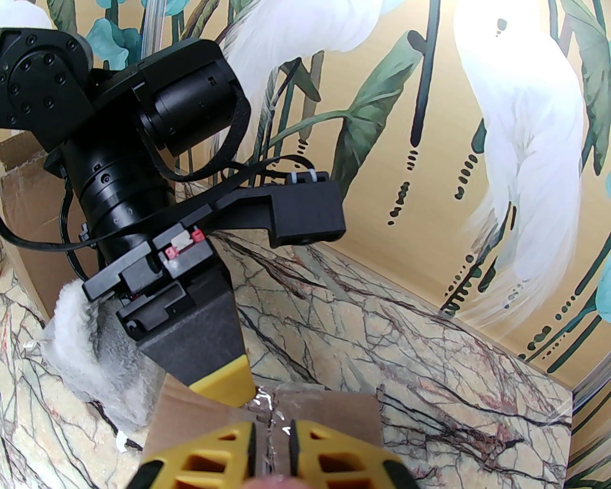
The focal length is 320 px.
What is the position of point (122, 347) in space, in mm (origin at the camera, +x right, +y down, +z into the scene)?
(-118, 78, 219)

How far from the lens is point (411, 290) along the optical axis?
51.3 cm

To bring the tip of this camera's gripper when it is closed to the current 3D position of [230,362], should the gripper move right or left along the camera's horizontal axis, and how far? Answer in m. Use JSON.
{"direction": "left", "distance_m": 0.025}

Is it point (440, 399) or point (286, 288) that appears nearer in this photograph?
point (440, 399)

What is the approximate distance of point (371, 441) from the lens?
14.9 centimetres

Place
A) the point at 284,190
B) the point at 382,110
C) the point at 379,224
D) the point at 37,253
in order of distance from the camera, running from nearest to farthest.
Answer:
1. the point at 284,190
2. the point at 37,253
3. the point at 382,110
4. the point at 379,224

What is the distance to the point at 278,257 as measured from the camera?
526 mm

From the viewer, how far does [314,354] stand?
15.35 inches

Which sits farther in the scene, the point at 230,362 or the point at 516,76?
the point at 516,76

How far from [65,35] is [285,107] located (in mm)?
458

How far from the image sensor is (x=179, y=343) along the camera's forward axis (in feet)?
0.490

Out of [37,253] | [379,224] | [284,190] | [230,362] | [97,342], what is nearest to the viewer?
[230,362]

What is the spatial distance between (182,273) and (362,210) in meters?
0.435

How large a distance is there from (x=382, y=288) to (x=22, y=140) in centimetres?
57.3

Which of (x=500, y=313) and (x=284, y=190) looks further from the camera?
(x=500, y=313)

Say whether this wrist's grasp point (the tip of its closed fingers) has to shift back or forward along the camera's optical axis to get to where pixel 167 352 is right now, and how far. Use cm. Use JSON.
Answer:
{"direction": "forward", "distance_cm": 5.8}

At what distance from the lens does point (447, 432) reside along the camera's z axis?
0.306 metres

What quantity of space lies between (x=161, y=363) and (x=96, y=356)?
0.322 ft

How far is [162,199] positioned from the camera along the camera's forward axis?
0.166 m

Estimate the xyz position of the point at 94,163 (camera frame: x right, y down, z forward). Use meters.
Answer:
(-0.100, -0.047, 0.152)

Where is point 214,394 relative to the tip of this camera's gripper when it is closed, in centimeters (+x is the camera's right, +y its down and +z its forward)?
(-3.4, 2.8, 6.4)

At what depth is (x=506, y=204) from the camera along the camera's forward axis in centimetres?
36.8

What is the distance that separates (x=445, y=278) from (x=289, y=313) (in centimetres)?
27.2

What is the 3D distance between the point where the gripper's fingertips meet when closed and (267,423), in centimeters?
8.2

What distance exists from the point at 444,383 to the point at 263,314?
0.279 meters

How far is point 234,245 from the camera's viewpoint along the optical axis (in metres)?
0.533

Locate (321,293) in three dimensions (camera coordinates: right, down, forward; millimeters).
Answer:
(70, 69, 479)
